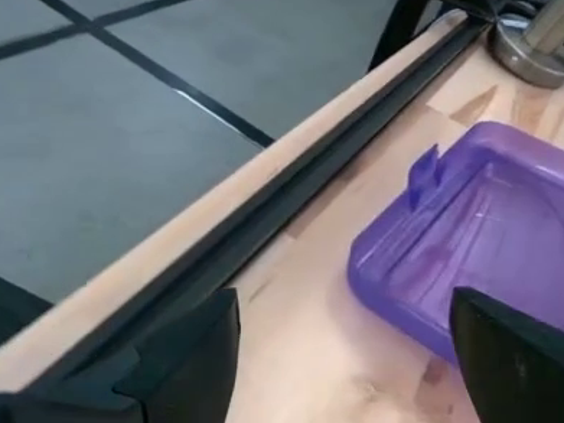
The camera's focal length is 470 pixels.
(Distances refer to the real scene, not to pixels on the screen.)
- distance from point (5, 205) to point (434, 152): 1.245 m
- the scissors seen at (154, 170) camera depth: No scissors in this image
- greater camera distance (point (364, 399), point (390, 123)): Point (390, 123)
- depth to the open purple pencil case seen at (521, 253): 0.279 m
